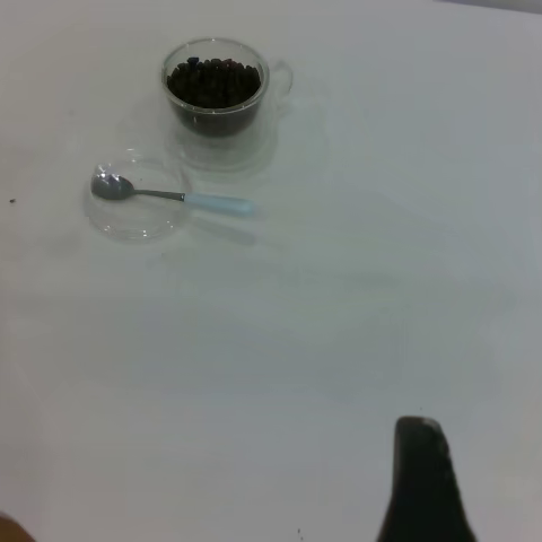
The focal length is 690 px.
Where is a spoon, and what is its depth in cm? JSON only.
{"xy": [114, 186], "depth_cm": 56.7}
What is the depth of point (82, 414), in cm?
46.9
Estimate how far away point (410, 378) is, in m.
0.497
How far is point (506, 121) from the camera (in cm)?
64.1
